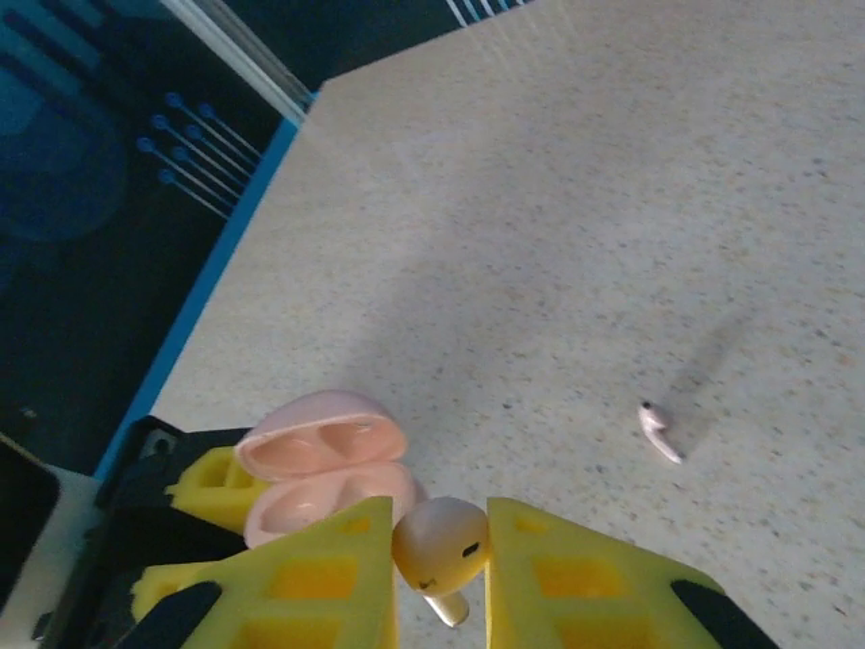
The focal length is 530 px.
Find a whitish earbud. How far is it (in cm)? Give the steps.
Pixel: (439, 548)
Endpoints: (423, 595), (456, 499)
Size in pixels = sqrt((456 - 423)^2 + (595 - 499)^2) = 102 px
Real size ≈ 1.6 cm
Depth = focal length * real size / size in pixels = 530 * 1.6 / 102 = 8.3 cm
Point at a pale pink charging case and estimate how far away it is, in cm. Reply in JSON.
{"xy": [331, 446], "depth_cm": 13.8}
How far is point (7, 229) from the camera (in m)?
0.568
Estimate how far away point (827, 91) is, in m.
0.304
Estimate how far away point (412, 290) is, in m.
0.436
